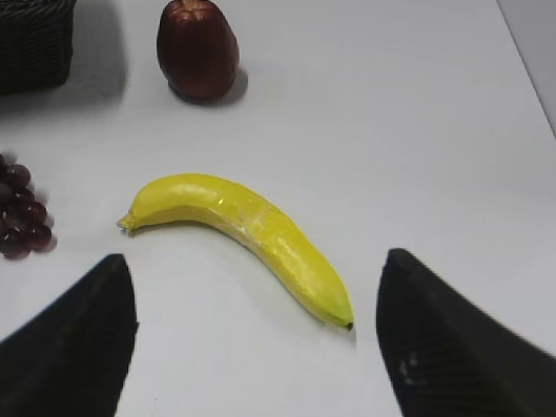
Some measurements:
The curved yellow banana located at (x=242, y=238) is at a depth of 356mm.
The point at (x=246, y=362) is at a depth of 331mm.
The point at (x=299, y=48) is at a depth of 503mm.
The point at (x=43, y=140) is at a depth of 437mm.
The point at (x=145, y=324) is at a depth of 352mm.
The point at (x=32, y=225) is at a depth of 365mm.
